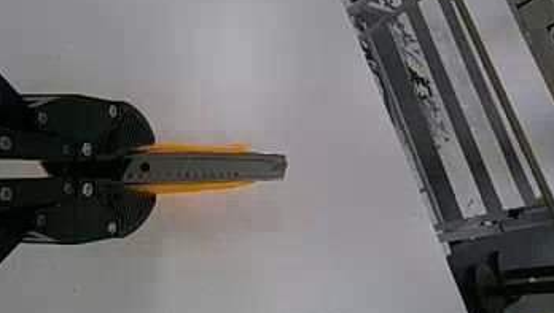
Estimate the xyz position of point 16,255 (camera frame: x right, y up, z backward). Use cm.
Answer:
(-13.6, -5.2, -17.3)

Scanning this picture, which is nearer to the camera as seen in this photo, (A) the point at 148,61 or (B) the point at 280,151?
(A) the point at 148,61

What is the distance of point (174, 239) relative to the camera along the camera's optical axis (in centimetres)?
23.1

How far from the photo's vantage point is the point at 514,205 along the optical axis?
2909mm

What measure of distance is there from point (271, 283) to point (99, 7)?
0.815 ft

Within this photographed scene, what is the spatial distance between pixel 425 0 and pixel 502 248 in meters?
2.259

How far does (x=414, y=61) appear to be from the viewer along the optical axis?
102.91 inches

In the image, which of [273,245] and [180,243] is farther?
[273,245]

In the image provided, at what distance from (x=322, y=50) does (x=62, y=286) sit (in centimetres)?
36.2

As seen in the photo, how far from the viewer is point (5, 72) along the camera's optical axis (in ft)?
0.655

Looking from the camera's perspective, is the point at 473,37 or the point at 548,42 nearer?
the point at 473,37

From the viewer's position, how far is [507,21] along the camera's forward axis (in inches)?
49.06

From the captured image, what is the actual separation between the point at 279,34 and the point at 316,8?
0.322 ft

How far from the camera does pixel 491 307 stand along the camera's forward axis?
201.3 cm

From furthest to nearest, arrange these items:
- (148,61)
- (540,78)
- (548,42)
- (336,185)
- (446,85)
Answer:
(548,42), (446,85), (540,78), (336,185), (148,61)

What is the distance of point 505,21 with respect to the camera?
1.222 m

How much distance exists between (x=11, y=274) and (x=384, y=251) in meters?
0.323

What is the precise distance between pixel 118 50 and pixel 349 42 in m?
0.318

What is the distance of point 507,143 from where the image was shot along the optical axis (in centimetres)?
333.0

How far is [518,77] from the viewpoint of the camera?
1078mm

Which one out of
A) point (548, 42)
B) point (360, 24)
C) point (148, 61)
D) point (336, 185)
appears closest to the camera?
point (148, 61)

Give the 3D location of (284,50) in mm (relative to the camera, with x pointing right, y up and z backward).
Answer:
(7, 116, -381)

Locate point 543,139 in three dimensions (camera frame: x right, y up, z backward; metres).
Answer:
(0.759, 0.049, -1.011)
